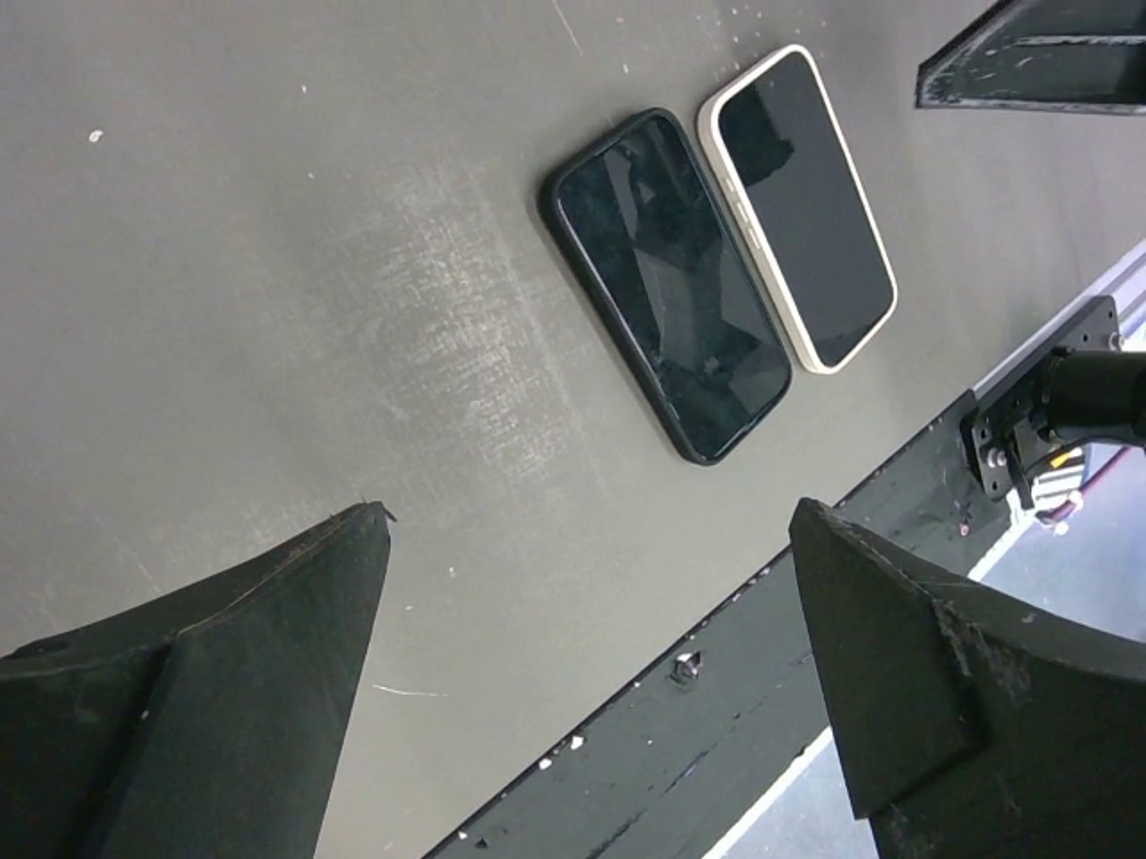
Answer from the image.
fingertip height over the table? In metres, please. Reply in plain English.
I'd estimate 0.132 m.
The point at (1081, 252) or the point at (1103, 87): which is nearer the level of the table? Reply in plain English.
The point at (1081, 252) is lower.
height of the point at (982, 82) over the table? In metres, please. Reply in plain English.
It's 0.091 m up.
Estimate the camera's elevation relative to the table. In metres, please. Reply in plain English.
The camera is at 0.256 m.
